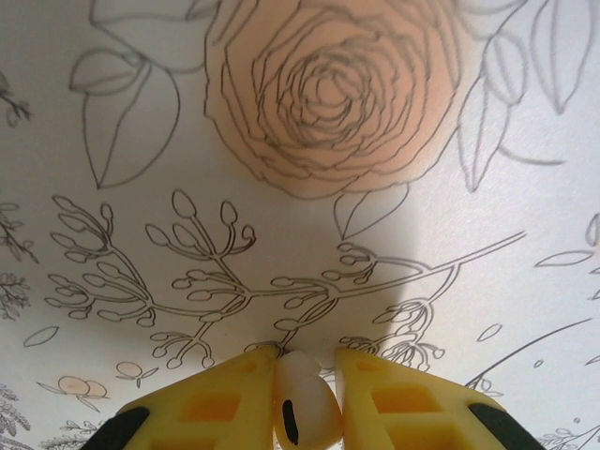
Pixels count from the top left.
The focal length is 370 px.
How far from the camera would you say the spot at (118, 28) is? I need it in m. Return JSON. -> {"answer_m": 0.052}
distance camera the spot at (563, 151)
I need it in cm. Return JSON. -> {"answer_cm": 6.0}
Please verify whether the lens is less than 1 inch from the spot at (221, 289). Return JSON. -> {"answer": false}
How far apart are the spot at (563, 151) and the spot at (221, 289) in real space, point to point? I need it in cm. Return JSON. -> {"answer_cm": 7.0}
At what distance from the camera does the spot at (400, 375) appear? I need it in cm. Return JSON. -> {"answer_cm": 7.4}
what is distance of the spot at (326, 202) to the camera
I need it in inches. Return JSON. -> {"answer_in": 2.7}
